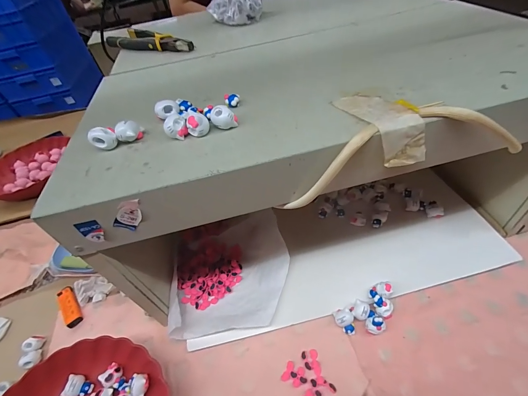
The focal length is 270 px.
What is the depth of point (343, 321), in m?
0.365
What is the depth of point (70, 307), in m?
0.450
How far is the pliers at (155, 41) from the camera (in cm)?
49.0
